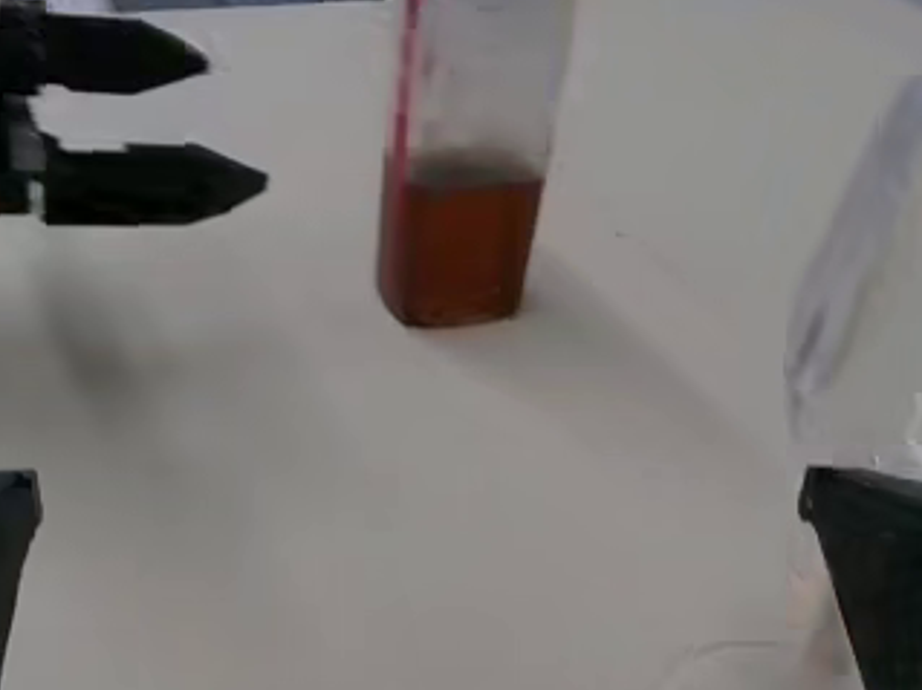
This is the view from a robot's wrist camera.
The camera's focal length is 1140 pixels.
If the photo is rotated 90 degrees clockwise, which ends up farther right: the drink or the bottle at (487, 10)?
The bottle
If the photo were flipped upside down, which of the drink or the bottle at (487, 10) would end up nearer the bottom edge?
The bottle
